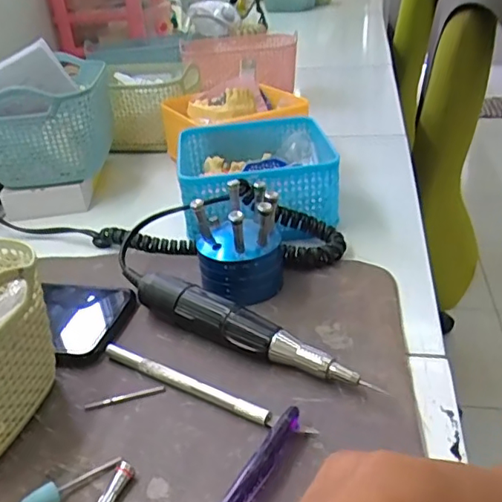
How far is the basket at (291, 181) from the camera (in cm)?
49.5
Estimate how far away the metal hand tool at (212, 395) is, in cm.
30.6
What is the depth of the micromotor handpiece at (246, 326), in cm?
33.0
